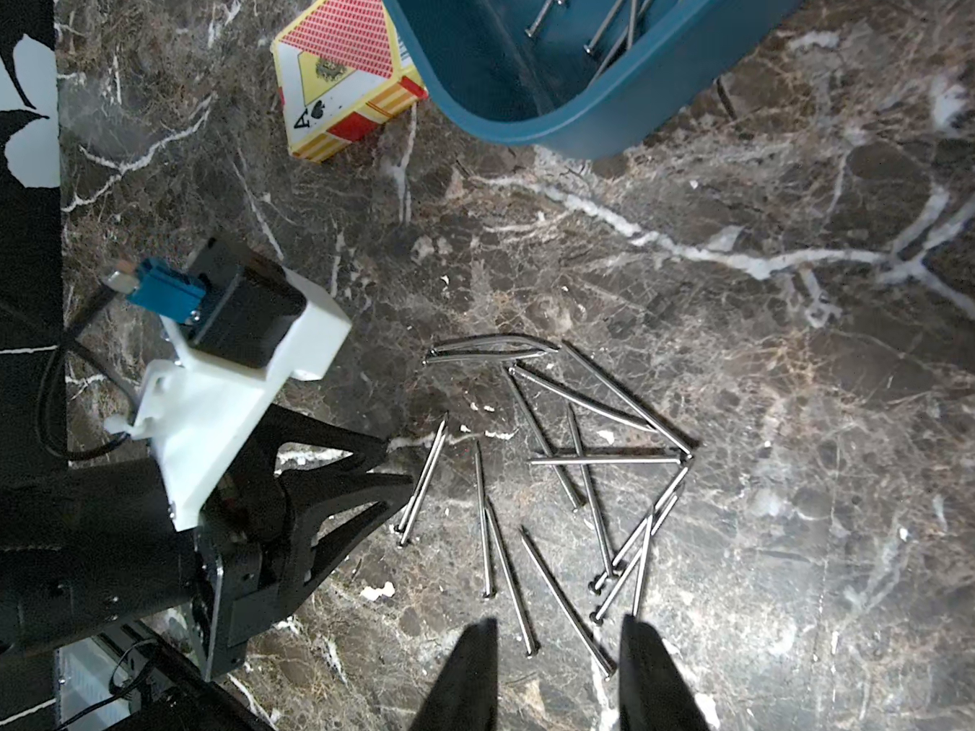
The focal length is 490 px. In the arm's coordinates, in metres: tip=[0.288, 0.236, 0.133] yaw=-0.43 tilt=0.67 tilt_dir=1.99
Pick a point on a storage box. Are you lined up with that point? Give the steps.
Storage box: at (344, 68)
Spot straight below the gripper: (706, 487)
Gap right in the image: about -0.182 m
Gap up in the image: about 0.189 m
Image right, in the arm's axes = (cos(yaw), sin(yaw)) = (cos(-0.43), sin(-0.43)) = (0.909, -0.417)
Image up, in the arm's axes = (-sin(yaw), cos(yaw)) = (0.417, 0.909)
Move = gap right * image right + gap up * image up = -0.182 * (0.909, -0.417) + 0.189 * (0.417, 0.909) = (-0.087, 0.248) m
Target = tip + move = (0.288, 0.236) + (-0.087, 0.248) = (0.201, 0.484) m
Distance to move = sqrt((-0.087)^2 + 0.248^2) = 0.263 m
Lined up (within 0.02 m)? 0.263 >= 0.02, so no
